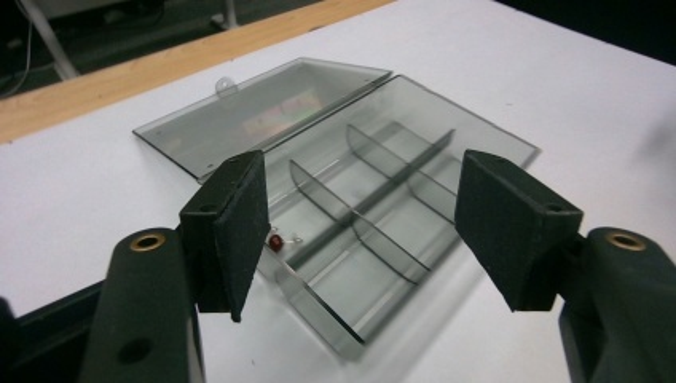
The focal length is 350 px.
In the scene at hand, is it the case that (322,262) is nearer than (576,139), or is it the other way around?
(322,262)

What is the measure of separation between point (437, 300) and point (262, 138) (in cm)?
18.5

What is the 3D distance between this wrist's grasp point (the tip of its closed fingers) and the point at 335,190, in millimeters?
146

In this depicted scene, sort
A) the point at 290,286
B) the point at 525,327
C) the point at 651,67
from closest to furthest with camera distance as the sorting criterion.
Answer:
the point at 290,286, the point at 525,327, the point at 651,67

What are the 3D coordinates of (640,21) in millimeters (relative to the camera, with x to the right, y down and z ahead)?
(456, -257, 520)

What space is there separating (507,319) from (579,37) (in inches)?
17.67

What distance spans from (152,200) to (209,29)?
1.94m

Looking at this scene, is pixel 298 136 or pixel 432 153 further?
pixel 432 153

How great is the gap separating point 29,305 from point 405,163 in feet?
0.80

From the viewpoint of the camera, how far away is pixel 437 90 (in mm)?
360

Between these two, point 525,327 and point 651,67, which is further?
point 651,67

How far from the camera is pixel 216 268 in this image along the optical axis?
7.6 cm

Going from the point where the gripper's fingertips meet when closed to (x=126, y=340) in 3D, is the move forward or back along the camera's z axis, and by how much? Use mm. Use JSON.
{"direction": "back", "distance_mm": 62}

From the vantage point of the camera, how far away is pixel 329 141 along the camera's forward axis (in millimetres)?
267

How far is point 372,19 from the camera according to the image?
46.9cm

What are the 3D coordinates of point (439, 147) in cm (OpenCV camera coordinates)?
(8.0, -3.5, 27.4)

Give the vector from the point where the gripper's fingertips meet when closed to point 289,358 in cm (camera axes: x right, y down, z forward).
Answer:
(-3.6, 8.6, 7.1)

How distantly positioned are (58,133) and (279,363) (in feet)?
0.88

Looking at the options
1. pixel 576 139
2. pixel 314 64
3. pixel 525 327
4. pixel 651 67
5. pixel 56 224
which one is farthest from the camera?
pixel 651 67

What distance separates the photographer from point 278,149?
22.6cm

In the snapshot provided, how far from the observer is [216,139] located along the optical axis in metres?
0.29

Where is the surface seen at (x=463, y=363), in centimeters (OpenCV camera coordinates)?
(6.7, 9.2, 18.6)

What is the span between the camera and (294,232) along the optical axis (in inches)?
9.08

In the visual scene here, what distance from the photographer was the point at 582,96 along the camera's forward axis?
36.8 centimetres

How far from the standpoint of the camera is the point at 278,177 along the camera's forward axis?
24.6 cm

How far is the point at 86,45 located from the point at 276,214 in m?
2.02

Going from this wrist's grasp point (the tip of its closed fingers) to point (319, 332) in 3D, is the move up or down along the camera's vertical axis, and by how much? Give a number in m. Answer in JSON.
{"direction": "down", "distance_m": 0.074}
